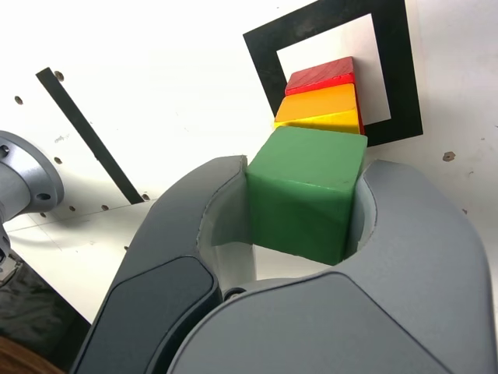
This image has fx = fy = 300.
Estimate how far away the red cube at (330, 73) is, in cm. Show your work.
Actual size ≈ 4.1 cm
Opposite edges: (288, 81), (354, 69)
Size in pixels = √((354 - 288)² + (81 - 69)²) = 67 px
Depth = focal length · actual size / size in pixels = 300 · 4.1 / 67 = 18.4 cm
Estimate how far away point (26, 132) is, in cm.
31.3
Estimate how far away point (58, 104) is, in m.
0.28
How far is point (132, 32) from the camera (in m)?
0.22
